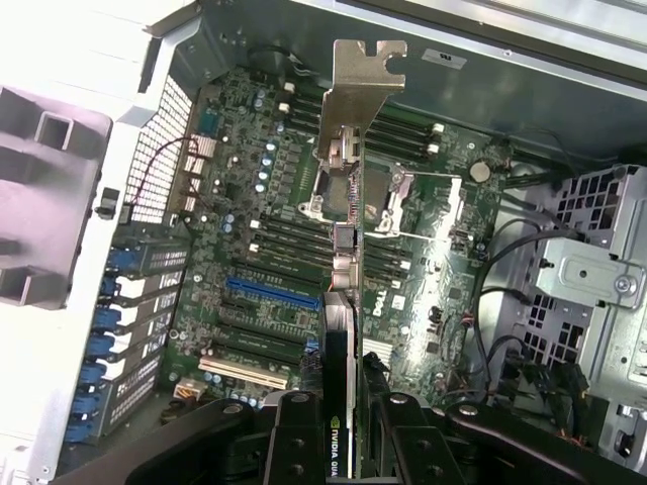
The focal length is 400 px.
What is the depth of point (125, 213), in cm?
25.0
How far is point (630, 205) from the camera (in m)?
0.322
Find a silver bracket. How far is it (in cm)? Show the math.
Location: (580, 273)
Edge pixels: (585, 304), (600, 247)
Size in pixels = sqrt((600 - 585)**2 + (304 - 247)**2) = 59 px
Physical size ~ 4.7 cm
Distance = focal length * physical size / size in pixels = 400 * 4.7 / 59 = 31.9 cm
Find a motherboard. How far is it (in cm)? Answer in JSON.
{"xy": [266, 204], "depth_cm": 38.9}
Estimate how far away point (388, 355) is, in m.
0.391
